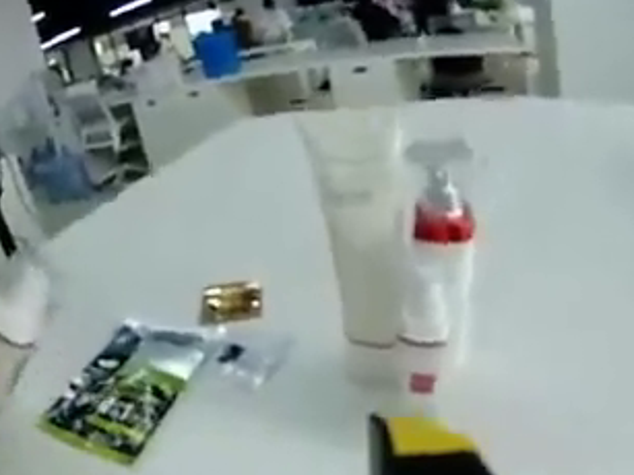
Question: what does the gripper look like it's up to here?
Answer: It looks like it's working over a white table with a few small packets and upright white containers, but it isn't clear which one it's going for.

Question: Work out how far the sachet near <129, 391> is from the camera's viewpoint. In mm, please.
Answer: 324 mm

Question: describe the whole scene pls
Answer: A white table holds a green and black packet, a small gold item, a small clear packet, a white tube-shaped container and a white pump bottle with a red collar. A black and yellow piece pokes in at the bottom edge. Behind the table is an office-like room with desks, chairs and people.

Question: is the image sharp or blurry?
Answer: It's fairly blurry and low-res, so fine print on the items can't be read.

